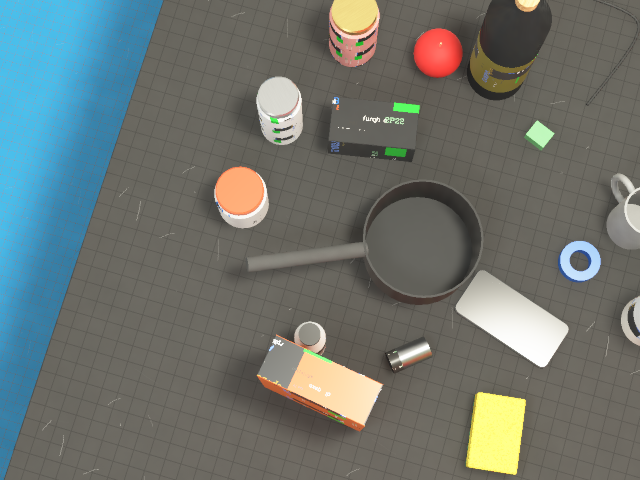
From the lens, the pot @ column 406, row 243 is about 1.84 m away.
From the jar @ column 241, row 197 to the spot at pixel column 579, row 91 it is 0.55 m.
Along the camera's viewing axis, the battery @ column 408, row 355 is 1.78 m out.
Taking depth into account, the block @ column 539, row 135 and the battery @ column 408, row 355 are 0.39 m apart.
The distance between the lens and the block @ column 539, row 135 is 1.86 m.
